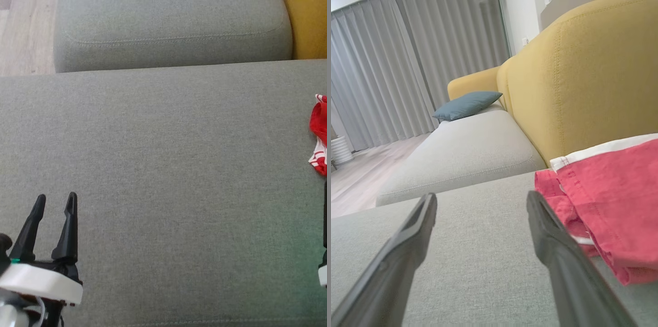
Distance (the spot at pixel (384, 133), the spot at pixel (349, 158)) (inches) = 33.1
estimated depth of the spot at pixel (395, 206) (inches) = 18.8
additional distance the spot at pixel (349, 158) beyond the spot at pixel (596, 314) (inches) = 124.4
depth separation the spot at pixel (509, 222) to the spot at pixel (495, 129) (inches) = 28.1
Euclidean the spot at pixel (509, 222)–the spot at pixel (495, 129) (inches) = 29.6
